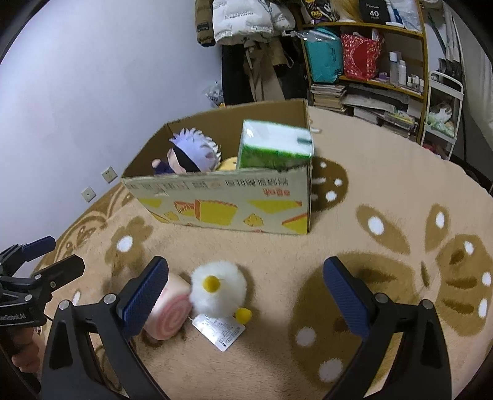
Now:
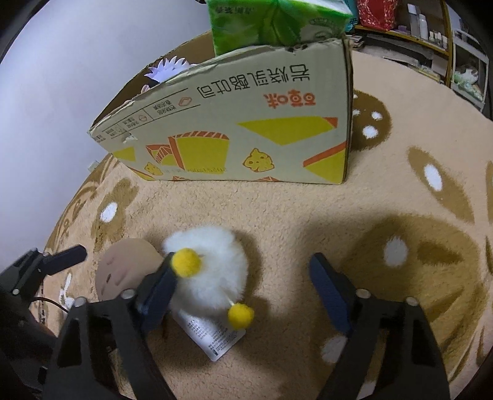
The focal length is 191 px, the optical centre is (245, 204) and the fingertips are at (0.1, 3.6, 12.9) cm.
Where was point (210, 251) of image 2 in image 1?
[225, 277]
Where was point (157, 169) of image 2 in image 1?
[176, 216]
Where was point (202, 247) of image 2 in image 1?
[220, 275]
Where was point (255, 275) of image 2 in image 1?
[250, 292]
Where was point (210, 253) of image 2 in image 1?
[225, 278]
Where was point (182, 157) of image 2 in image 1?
[200, 213]
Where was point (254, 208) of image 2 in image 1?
[249, 249]
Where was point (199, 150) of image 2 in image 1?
[215, 211]
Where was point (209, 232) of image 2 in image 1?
[222, 265]
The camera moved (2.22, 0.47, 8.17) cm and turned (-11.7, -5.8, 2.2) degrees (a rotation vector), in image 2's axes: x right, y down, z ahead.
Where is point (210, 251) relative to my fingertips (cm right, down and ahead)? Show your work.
In image 1: (225, 277)
Lens distortion: small
With the camera's turn undone = (225, 277) rotated by (11.7, 5.8, -2.2) degrees = (247, 235)
Parallax in x = 247 - 210 = 37 px
Pixels from centre = 247 - 245 = 2 px
Depth = (focal length × move right - pixels from centre × move ahead) / parallax = (191 × 2.22 - 2 × 8.17) / 37 = (424.02 - 16.34) / 37 = 407.68 / 37 = 11.0 cm
Right of the camera = (x - centre x) × depth / focal length = (210 - 245) × 11.0 / 191 = -2.0 cm
Down from the camera = (y - centre y) × depth / focal length = (251 - 204) × 11.0 / 191 = 2.7 cm
From the fingertips = (right, down, depth) - fingertips = (-2.0, 2.7, 11.0) - (0.1, 3.6, 12.9) = (-2.1, -0.9, -1.9) cm
Between the fingers? maybe
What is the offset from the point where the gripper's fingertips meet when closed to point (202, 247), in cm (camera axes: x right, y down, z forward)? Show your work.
In image 1: (220, 275)
Lens distortion: small
With the camera's turn undone = (220, 275) rotated by (11.7, 5.8, -2.2) degrees = (242, 233)
Parallax in x = 242 - 202 = 40 px
Pixels from centre = 242 - 245 = -3 px
Depth = (focal length × move right - pixels from centre × move ahead) / parallax = (191 × 2.22 - (-3) × 8.17) / 40 = (424.02 - (-24.51)) / 40 = 448.53 / 40 = 11.2 cm
Right of the camera = (x - centre x) × depth / focal length = (202 - 245) × 11.2 / 191 = -2.5 cm
Down from the camera = (y - centre y) × depth / focal length = (247 - 204) × 11.2 / 191 = 2.5 cm
From the fingertips = (right, down, depth) - fingertips = (-2.5, 2.5, 11.2) - (0.1, 3.6, 12.9) = (-2.6, -1.1, -1.7) cm
Between the fingers? maybe
